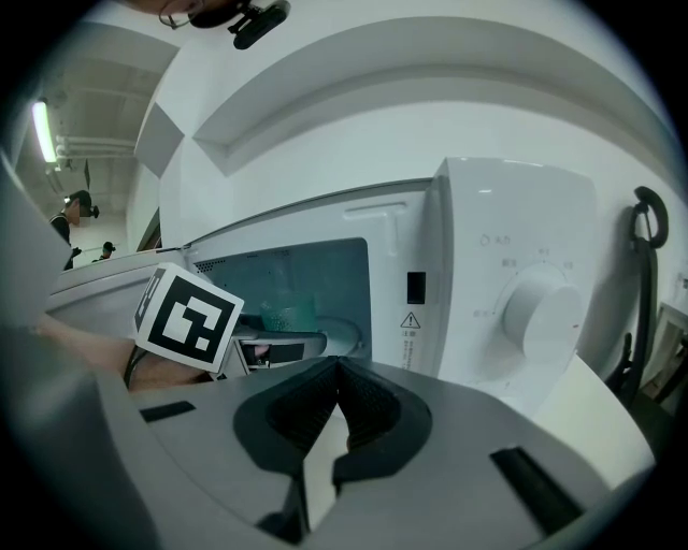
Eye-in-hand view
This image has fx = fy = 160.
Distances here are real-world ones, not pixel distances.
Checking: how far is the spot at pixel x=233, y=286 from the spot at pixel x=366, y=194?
31.8 cm.

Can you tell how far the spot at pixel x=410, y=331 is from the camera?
10.2 cm.

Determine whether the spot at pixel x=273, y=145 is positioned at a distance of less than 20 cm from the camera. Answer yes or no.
No.

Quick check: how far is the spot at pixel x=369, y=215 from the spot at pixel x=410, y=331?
8.1 cm.

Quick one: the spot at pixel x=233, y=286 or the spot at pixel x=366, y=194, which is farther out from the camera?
The spot at pixel x=233, y=286.

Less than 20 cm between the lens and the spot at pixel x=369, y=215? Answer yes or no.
Yes.

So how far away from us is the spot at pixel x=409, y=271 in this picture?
9.5 cm.

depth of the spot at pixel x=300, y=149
39.0 cm.

